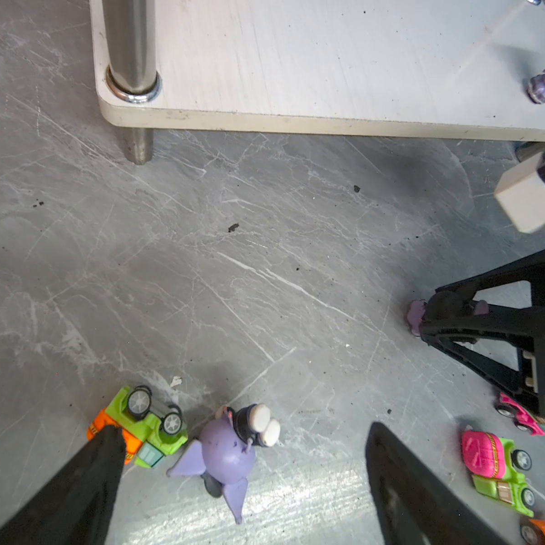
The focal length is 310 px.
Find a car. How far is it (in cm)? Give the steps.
Location: (153, 426)
Endpoints: (107, 405), (176, 451)
Span in pixels = √((176 - 107)² + (451 - 405)²) = 83 px
True span ≈ 4.5 cm
Distance from the camera = focal length · true span / span in pixels = 310 · 4.5 / 83 = 16.8 cm
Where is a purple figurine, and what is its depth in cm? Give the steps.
Location: (217, 457)
Endpoints: (208, 491), (266, 406)
Span in pixels = √((266 - 208)² + (491 - 406)²) = 103 px
True span ≈ 6.2 cm
Distance from the camera = focal length · true span / span in pixels = 310 · 6.2 / 103 = 18.7 cm
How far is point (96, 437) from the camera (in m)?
0.09
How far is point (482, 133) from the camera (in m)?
0.27
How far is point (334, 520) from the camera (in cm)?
21.1
